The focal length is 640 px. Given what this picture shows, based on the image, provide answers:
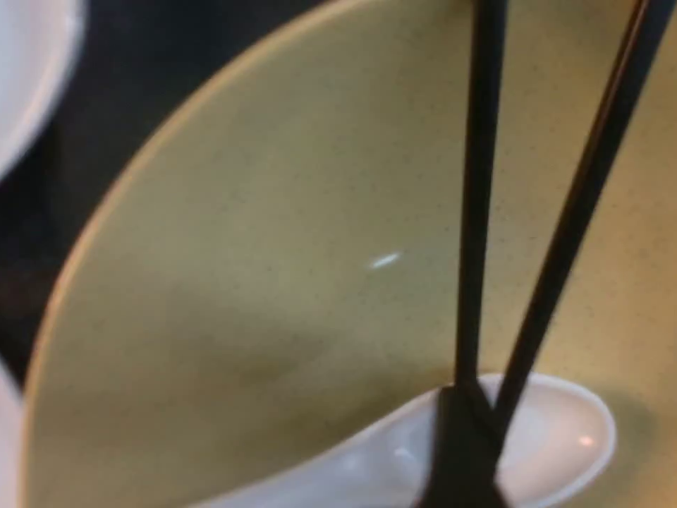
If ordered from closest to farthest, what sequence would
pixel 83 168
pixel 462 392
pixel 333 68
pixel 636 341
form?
pixel 462 392, pixel 333 68, pixel 636 341, pixel 83 168

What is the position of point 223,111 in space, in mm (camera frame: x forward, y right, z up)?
(142, -25, 31)

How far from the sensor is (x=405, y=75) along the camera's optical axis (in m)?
0.145

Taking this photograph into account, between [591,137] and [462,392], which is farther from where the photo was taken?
[591,137]

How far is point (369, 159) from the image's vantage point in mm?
163

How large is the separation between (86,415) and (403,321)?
9.1 cm

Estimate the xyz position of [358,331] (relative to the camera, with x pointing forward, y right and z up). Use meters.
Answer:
(0.194, 0.006, -0.024)

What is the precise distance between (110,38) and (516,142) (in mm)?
146

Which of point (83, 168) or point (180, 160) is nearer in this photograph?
point (180, 160)

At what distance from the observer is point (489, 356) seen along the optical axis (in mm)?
196

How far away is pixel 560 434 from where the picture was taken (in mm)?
190

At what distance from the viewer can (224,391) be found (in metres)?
0.180

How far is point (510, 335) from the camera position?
0.631 feet

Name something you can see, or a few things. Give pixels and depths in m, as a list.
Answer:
- spoon (546, 430): 0.190 m
- chopsticks (477, 212): 0.174 m

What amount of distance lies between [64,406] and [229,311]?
0.150ft

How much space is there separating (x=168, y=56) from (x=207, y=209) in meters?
0.090

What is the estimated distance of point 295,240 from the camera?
17.3 centimetres

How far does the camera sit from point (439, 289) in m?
0.191
